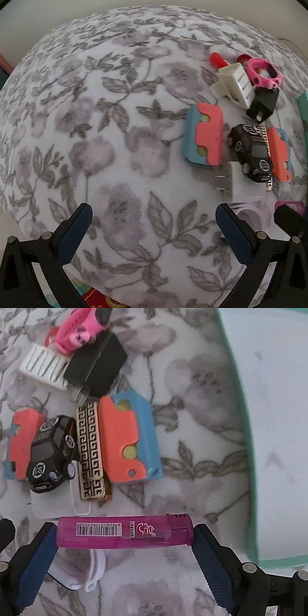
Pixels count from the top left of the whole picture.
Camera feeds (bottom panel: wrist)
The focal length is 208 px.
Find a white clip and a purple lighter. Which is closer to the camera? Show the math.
White clip: pixel (45, 366), depth: about 15.6 cm
Purple lighter: pixel (125, 531), depth: about 10.9 cm
Depths: 10.9 < 15.6
Answer: purple lighter
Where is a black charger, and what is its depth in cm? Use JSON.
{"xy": [96, 366], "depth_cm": 14.6}
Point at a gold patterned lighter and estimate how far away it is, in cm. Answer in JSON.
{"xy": [91, 451], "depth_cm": 15.5}
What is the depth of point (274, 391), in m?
0.126
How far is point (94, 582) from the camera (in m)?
0.151
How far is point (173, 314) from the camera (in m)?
0.168
